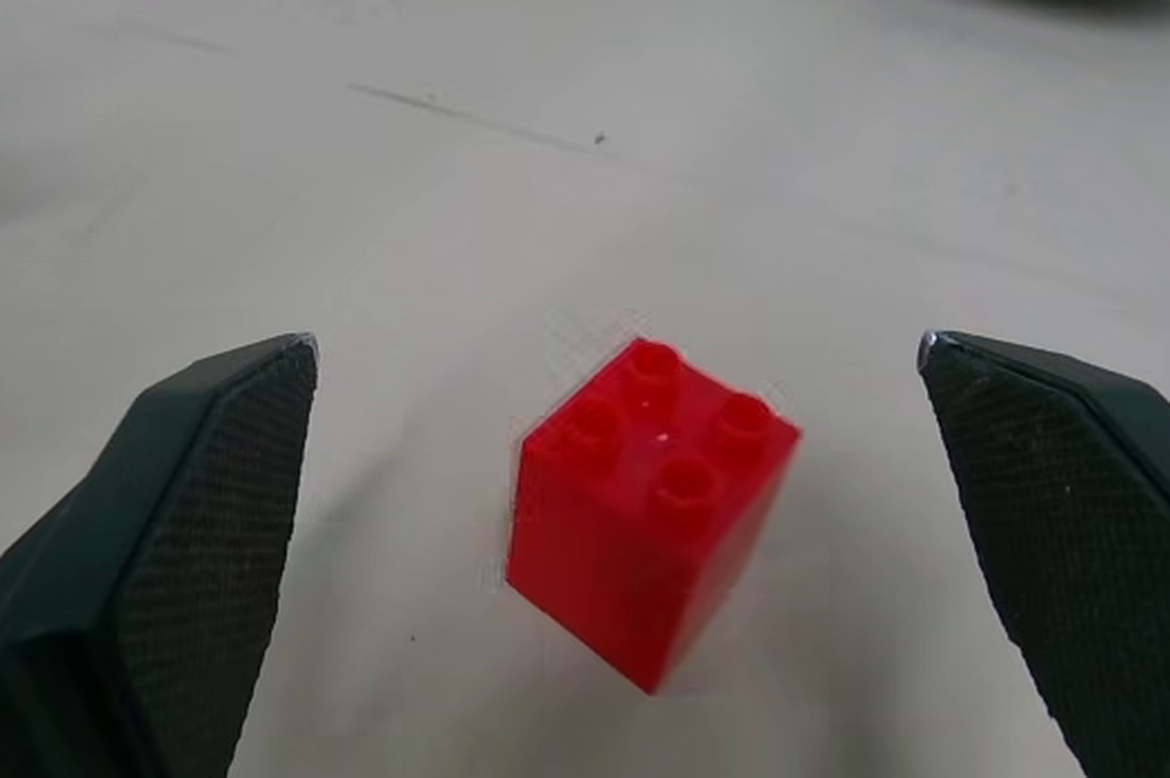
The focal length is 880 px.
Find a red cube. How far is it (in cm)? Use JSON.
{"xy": [652, 501], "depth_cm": 11.6}
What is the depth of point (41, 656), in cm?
5.7
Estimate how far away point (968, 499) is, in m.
0.09
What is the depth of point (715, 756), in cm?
12.7
